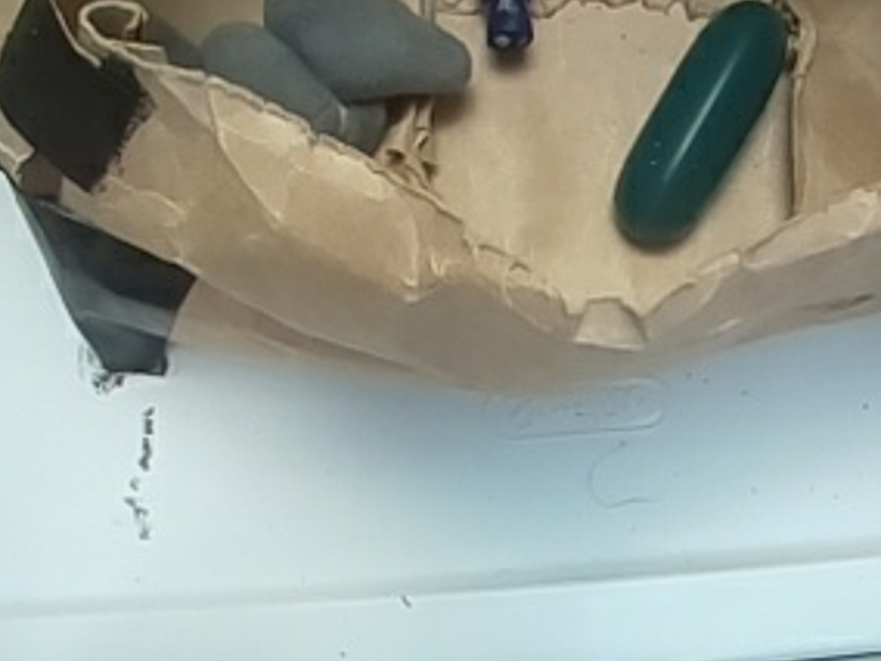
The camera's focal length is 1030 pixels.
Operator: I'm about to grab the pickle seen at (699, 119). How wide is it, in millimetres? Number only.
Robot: 27
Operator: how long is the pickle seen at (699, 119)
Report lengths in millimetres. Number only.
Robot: 75
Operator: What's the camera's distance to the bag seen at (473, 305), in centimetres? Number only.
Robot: 16
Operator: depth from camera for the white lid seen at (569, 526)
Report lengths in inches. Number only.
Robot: 11
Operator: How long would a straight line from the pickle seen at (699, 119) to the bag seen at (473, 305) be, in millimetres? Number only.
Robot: 141
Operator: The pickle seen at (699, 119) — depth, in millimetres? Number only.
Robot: 270
